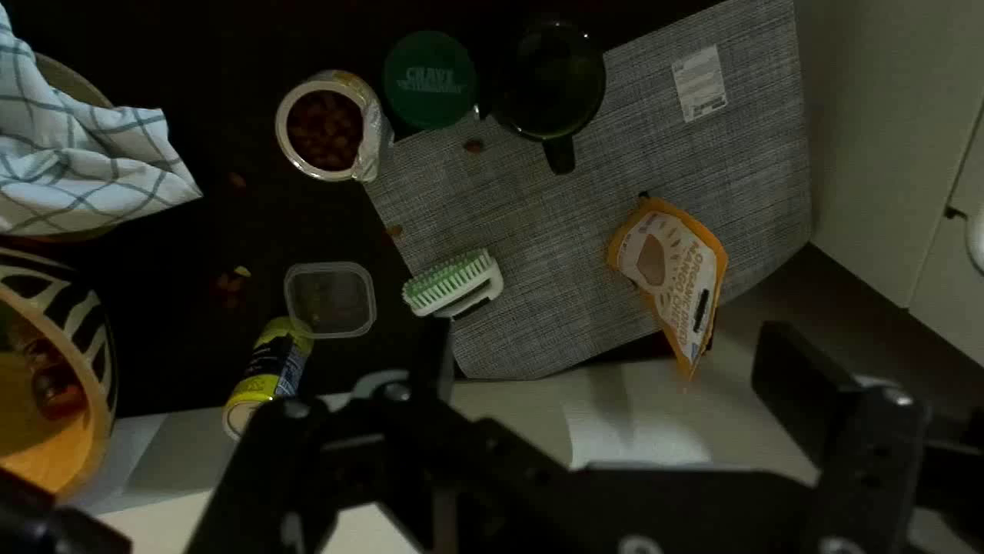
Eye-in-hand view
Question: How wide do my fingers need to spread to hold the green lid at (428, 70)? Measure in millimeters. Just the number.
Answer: 83

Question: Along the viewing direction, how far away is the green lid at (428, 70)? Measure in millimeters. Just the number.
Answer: 513

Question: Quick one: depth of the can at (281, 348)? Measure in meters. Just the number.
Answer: 0.574

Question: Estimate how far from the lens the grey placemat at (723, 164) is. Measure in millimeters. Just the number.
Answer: 588

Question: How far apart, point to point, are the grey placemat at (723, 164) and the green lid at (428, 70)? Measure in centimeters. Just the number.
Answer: 31.5

